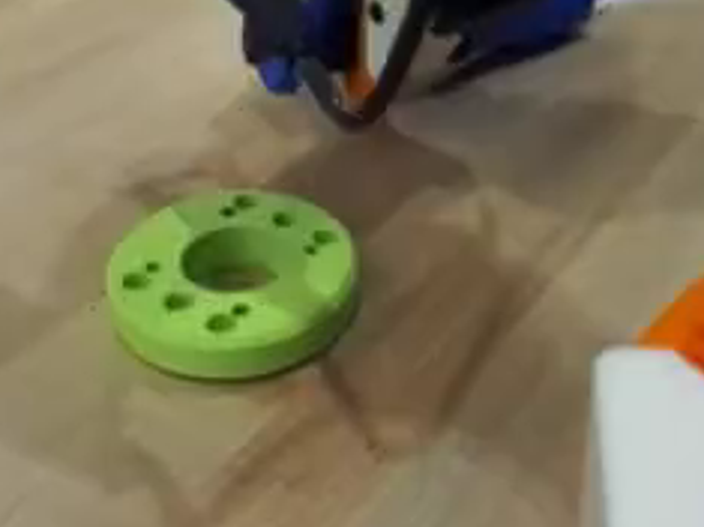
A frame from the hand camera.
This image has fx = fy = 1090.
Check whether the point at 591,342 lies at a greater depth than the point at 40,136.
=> no
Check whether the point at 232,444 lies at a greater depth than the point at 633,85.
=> no
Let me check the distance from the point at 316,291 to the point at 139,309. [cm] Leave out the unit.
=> 5.9
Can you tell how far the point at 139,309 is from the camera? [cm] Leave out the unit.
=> 39.2
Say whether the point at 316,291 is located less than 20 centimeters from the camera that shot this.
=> no
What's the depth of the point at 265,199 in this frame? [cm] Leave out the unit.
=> 43.9
